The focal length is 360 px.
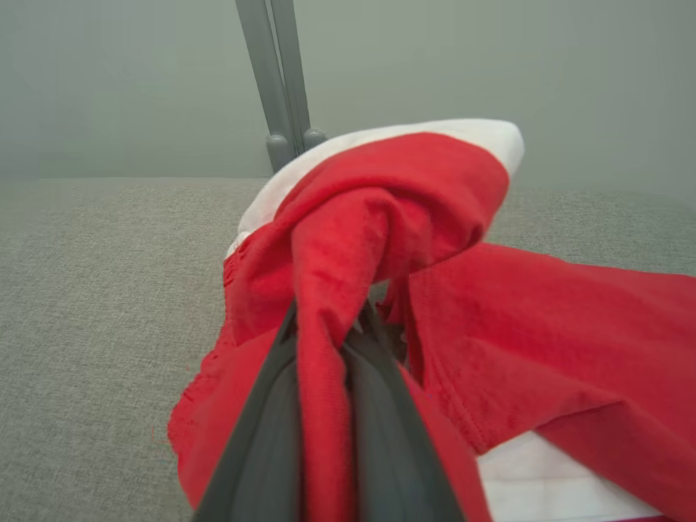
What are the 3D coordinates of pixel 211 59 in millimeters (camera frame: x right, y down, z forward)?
(-192, -284, 482)

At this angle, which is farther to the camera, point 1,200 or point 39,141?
point 39,141

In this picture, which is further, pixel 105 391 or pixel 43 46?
pixel 43 46

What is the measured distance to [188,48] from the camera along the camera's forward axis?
468 millimetres

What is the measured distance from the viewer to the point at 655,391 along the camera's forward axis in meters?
0.173

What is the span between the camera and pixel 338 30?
0.450 meters

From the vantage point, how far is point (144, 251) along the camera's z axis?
266 mm

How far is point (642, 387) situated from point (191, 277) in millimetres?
265

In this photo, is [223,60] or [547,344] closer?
[547,344]

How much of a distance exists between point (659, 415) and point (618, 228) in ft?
0.544

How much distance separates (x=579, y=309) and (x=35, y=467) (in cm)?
30.6

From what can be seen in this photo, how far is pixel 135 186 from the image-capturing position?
1.070 feet

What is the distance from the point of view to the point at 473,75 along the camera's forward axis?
0.489m

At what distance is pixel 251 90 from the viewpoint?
0.515 meters

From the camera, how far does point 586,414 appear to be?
0.495 ft

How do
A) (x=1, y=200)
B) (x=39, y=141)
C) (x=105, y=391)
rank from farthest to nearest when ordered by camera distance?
(x=39, y=141) > (x=1, y=200) > (x=105, y=391)

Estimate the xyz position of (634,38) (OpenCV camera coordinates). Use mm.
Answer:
(340, -264, 433)

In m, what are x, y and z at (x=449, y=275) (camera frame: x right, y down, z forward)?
(0.057, 0.008, 0.208)

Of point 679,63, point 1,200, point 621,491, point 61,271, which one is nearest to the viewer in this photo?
point 621,491

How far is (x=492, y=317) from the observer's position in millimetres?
196

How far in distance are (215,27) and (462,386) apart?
20.23 inches

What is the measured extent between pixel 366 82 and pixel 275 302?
18.65 inches

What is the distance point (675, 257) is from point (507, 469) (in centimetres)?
21.5
